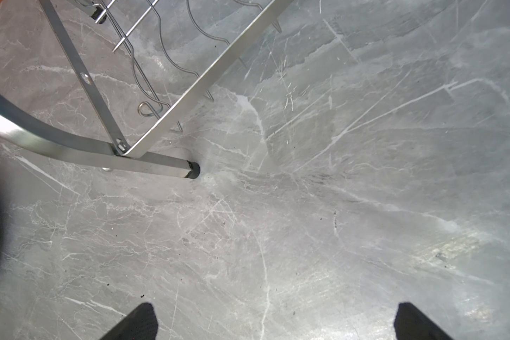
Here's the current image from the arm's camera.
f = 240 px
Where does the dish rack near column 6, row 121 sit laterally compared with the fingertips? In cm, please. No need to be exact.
13 cm to the left
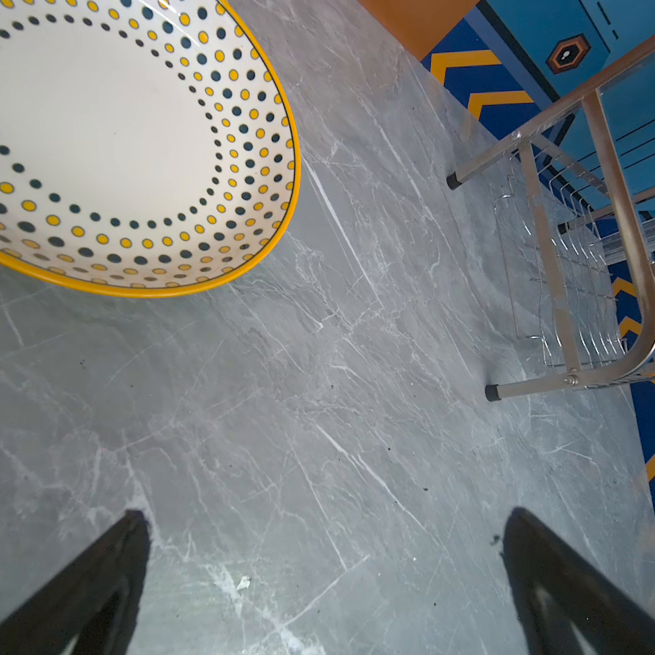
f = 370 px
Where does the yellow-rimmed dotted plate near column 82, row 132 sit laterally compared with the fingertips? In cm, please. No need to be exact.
13 cm to the left
